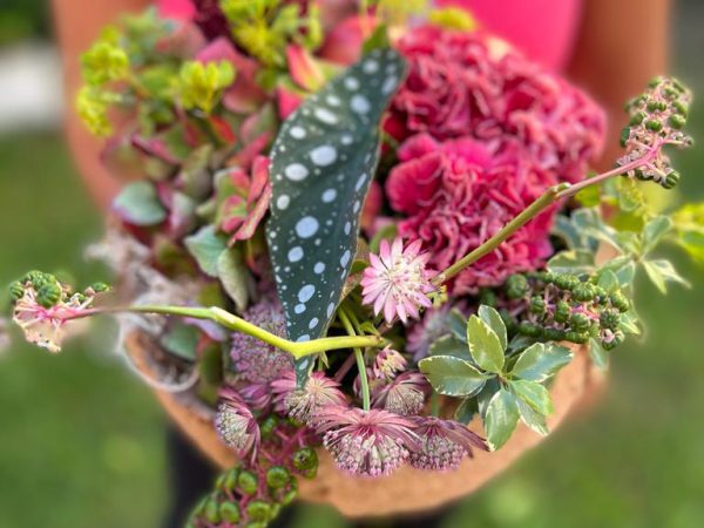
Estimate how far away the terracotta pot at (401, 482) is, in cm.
51.9
